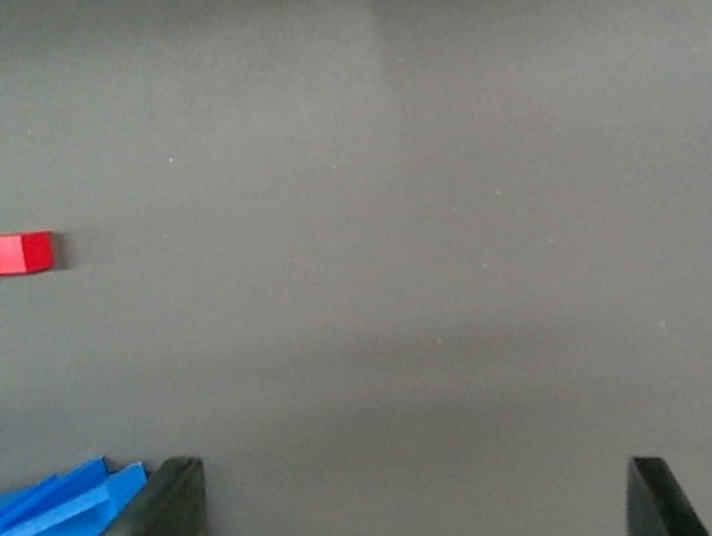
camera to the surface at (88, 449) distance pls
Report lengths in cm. about 76.5 centimetres
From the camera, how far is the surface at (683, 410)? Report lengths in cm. about 58.3 centimetres
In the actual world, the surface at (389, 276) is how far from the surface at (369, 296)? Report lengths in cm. about 2.7 centimetres
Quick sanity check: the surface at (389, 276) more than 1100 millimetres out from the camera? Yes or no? no
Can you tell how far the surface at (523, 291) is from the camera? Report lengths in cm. about 60.2 centimetres
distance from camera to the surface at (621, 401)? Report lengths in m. about 0.596 metres
